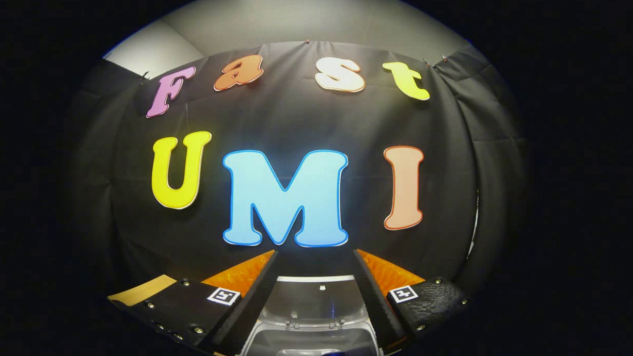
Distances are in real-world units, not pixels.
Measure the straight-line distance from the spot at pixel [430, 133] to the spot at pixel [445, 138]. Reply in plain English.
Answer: Measured in 3D, the distance from the spot at pixel [430, 133] to the spot at pixel [445, 138] is 88 mm.
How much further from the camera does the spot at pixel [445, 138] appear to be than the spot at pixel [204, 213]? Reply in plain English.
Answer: The spot at pixel [445, 138] is farther from the camera than the spot at pixel [204, 213] by 91 mm.
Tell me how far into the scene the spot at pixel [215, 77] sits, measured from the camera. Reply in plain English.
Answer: The depth of the spot at pixel [215, 77] is 457 mm.
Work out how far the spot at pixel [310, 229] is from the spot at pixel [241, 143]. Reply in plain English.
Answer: The real-world distance between the spot at pixel [310, 229] and the spot at pixel [241, 143] is approximately 341 mm.
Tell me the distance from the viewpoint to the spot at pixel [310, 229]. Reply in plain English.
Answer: In this image, the depth of the spot at pixel [310, 229] is roughly 413 mm.
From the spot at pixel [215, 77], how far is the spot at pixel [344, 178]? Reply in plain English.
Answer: The distance from the spot at pixel [215, 77] to the spot at pixel [344, 178] is 694 mm.
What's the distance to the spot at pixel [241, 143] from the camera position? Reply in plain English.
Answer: The spot at pixel [241, 143] lies at roughly 435 mm from the camera.
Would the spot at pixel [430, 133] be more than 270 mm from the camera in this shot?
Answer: Yes
